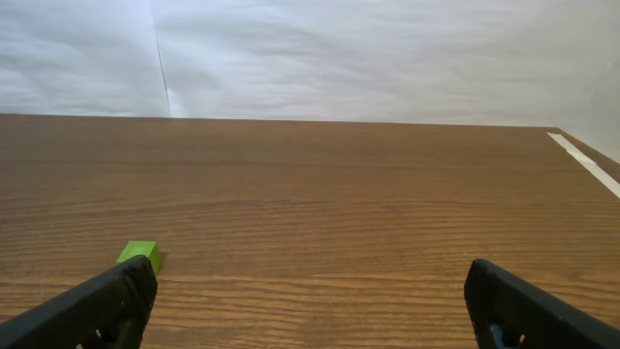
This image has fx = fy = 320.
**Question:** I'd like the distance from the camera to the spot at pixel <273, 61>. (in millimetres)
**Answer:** 579

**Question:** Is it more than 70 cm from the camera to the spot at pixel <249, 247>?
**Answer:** No.

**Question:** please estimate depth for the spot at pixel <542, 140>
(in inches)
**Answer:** 24.4

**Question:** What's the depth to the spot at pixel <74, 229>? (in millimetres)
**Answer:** 356

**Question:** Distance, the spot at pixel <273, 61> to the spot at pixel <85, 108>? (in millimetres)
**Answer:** 381

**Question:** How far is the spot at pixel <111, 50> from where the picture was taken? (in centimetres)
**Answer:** 55.7

